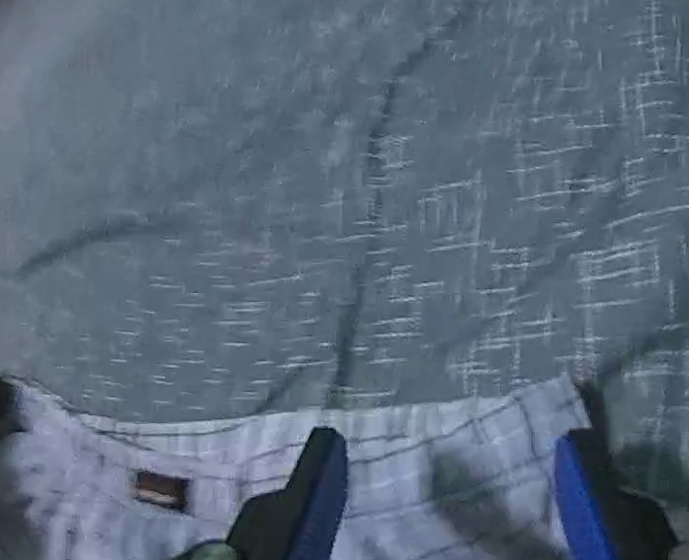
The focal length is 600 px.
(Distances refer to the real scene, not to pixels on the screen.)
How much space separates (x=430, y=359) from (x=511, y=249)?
4.1cm

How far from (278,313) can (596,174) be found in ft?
0.39

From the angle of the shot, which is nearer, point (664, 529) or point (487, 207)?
point (664, 529)

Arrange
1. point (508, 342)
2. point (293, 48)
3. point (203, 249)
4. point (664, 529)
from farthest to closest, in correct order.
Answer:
point (293, 48)
point (203, 249)
point (508, 342)
point (664, 529)

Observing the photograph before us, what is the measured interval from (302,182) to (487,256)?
0.293 feet

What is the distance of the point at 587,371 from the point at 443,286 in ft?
0.17

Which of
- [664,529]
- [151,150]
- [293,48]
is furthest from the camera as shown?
[151,150]

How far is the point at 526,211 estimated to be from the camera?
6.93 inches

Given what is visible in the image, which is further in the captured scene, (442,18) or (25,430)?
(25,430)

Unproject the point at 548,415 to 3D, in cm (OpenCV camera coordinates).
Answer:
(5.0, 3.4, 14.0)

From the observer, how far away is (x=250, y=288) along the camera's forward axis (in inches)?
9.04

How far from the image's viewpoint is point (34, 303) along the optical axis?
0.33 metres

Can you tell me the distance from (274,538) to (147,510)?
0.14 metres

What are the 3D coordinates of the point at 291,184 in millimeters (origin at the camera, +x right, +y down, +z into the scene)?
(-22, -38, 239)

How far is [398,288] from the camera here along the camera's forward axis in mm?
192

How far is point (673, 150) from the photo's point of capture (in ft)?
0.51

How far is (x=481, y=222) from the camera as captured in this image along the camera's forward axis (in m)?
0.18

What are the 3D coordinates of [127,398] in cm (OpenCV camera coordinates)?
(-9.7, 5.1, 24.8)

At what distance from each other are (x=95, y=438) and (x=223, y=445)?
3.01 inches

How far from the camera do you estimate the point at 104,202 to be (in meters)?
0.32

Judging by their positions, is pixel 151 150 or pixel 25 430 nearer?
pixel 25 430

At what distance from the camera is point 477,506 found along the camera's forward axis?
0.472ft

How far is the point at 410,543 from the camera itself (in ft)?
0.49
